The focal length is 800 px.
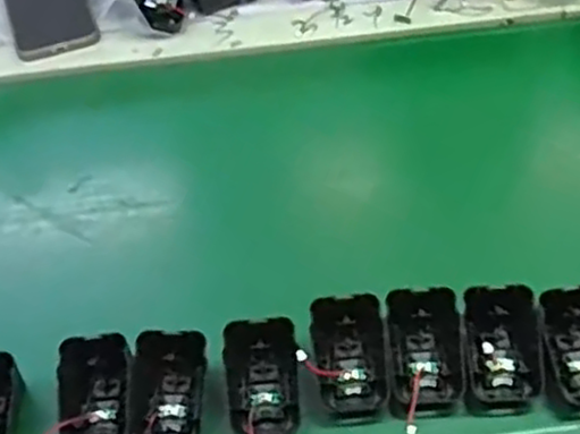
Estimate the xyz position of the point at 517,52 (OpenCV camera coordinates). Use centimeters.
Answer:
(21.7, -15.7, 77.5)

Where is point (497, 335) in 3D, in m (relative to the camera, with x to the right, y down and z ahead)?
(0.129, 0.074, 0.500)

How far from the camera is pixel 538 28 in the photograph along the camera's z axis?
75.7 cm

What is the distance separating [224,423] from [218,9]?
443 mm

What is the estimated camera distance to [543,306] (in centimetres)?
48.8

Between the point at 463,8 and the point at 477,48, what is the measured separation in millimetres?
41

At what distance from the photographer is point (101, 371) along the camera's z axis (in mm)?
495

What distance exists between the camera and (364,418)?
1.584 feet

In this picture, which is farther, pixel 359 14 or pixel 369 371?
pixel 359 14

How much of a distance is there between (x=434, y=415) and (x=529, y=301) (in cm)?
9.0

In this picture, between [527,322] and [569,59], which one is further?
[569,59]

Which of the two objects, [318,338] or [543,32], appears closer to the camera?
[318,338]

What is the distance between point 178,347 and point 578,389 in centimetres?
24.0

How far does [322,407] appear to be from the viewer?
0.484m

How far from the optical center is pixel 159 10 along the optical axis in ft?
2.503

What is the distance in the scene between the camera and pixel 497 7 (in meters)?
0.760

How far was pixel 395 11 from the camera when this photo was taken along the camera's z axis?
29.80 inches

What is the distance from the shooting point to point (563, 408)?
476 mm

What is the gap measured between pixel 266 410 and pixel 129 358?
88 mm

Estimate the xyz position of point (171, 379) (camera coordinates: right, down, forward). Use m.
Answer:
(-0.073, 0.101, 0.496)

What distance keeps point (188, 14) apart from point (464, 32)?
0.260 meters
